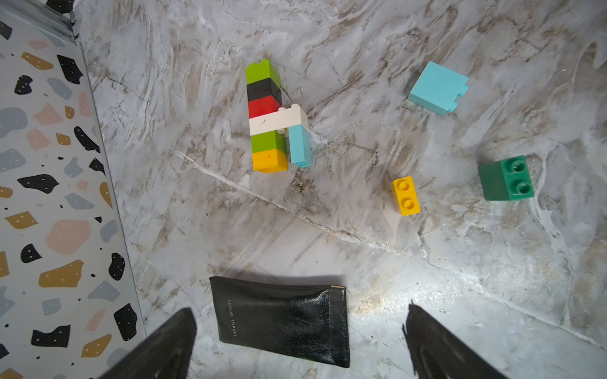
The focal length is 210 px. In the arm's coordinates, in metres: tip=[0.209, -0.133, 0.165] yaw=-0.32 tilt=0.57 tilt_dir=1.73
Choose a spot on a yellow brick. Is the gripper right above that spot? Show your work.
Yellow brick: at (403, 187)
Where the gripper would land: (339, 247)
Gap right in the picture ≈ 0.063 m
Gap up in the picture ≈ 0.062 m
Picture right, in the arm's axes = (cos(yaw), sin(yaw)) = (cos(-0.32), sin(-0.32)) = (0.949, -0.315)
Picture up, in the arm's axes = (-sin(yaw), cos(yaw)) = (0.315, 0.949)
Move = gap right · picture right + gap up · picture up = 0.063 · (0.949, -0.315) + 0.062 · (0.315, 0.949) = (0.079, 0.039) m
Target = tip + move = (0.209, -0.133) + (0.079, 0.039) = (0.288, -0.094) m
Distance to move = √(0.079² + 0.039²) = 0.088 m
Lined up (within 0.02 m)? 0.088 ≥ 0.02, so no
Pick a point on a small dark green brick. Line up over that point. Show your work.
Small dark green brick: at (504, 175)
Where the gripper would land: (339, 247)
Gap right in the picture ≈ 0.138 m
Gap up in the picture ≈ 0.069 m
Picture right, in the arm's axes = (cos(yaw), sin(yaw)) = (cos(-0.32), sin(-0.32)) = (0.949, -0.315)
Picture up, in the arm's axes = (-sin(yaw), cos(yaw)) = (0.315, 0.949)
Move = gap right · picture right + gap up · picture up = 0.138 · (0.949, -0.315) + 0.069 · (0.315, 0.949) = (0.153, 0.022) m
Target = tip + move = (0.209, -0.133) + (0.153, 0.022) = (0.362, -0.111) m
Distance to move = √(0.153² + 0.022²) = 0.155 m
Already lined up (within 0.02 m)? 0.155 ≥ 0.02, so no
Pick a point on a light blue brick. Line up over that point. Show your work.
Light blue brick: at (439, 86)
Where the gripper would land: (339, 247)
Gap right in the picture ≈ 0.100 m
Gap up in the picture ≈ 0.155 m
Picture right, in the arm's axes = (cos(yaw), sin(yaw)) = (cos(-0.32), sin(-0.32)) = (0.949, -0.315)
Picture up, in the arm's axes = (-sin(yaw), cos(yaw)) = (0.315, 0.949)
Move = gap right · picture right + gap up · picture up = 0.100 · (0.949, -0.315) + 0.155 · (0.315, 0.949) = (0.144, 0.116) m
Target = tip + move = (0.209, -0.133) + (0.144, 0.116) = (0.353, -0.017) m
Distance to move = √(0.144² + 0.116²) = 0.185 m
Already lined up (within 0.02 m)? 0.185 ≥ 0.02, so no
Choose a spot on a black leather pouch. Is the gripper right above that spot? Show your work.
Black leather pouch: at (289, 320)
Where the gripper would land: (339, 247)
Gap right in the picture ≈ -0.058 m
Gap up in the picture ≈ -0.080 m
Picture right, in the arm's axes = (cos(yaw), sin(yaw)) = (cos(-0.32), sin(-0.32)) = (0.949, -0.315)
Picture up, in the arm's axes = (-sin(yaw), cos(yaw)) = (0.315, 0.949)
Move = gap right · picture right + gap up · picture up = -0.058 · (0.949, -0.315) + (-0.080) · (0.315, 0.949) = (-0.080, -0.058) m
Target = tip + move = (0.209, -0.133) + (-0.080, -0.058) = (0.129, -0.191) m
Distance to move = √((-0.080)² + (-0.058)²) = 0.099 m
Lined up (within 0.02 m)? 0.099 ≥ 0.02, so no
